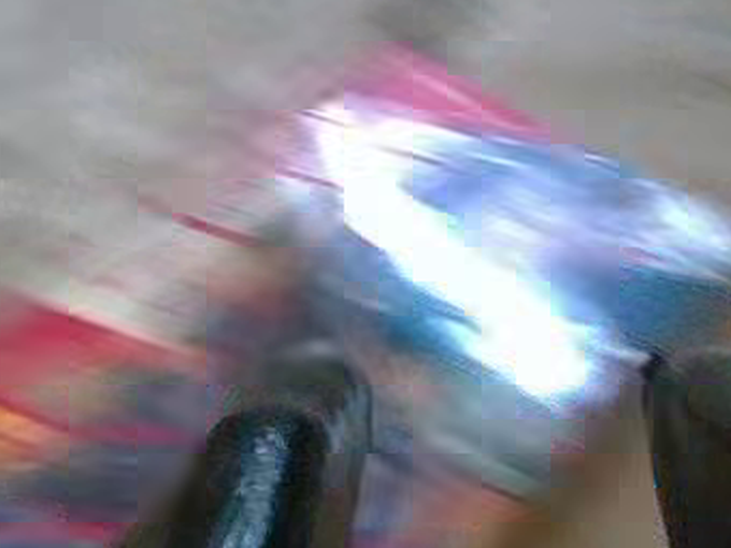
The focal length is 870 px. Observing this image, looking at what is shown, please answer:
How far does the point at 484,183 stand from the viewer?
0.248 meters

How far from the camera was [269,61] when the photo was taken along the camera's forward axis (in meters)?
0.306

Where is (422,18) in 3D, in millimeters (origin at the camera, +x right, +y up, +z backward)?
(21, 91, -314)

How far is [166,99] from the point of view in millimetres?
299

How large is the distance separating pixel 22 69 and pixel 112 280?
0.356 ft

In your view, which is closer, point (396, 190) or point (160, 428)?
point (160, 428)

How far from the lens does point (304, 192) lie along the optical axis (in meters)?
0.251

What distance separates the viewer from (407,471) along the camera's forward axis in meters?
0.189

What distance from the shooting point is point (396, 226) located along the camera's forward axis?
23.9cm

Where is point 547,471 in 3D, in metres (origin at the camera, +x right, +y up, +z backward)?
(0.041, -0.045, -0.188)

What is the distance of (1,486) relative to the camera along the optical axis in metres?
0.206

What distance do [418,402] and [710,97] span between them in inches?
6.14

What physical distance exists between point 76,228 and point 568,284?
14.5 centimetres

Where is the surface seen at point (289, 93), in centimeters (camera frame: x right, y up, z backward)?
(-2.4, 5.9, -29.4)

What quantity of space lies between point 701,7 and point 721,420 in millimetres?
275

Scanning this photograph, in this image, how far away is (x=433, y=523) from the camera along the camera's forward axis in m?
0.181

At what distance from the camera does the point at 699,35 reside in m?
0.299

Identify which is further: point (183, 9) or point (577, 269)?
point (183, 9)

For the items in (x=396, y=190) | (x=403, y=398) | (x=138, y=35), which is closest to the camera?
(x=403, y=398)

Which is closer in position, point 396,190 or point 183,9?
point 396,190

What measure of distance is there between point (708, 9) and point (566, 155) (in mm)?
105

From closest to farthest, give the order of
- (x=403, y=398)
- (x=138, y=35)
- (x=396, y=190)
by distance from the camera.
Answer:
(x=403, y=398) → (x=396, y=190) → (x=138, y=35)

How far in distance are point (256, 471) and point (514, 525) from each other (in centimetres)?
12.8
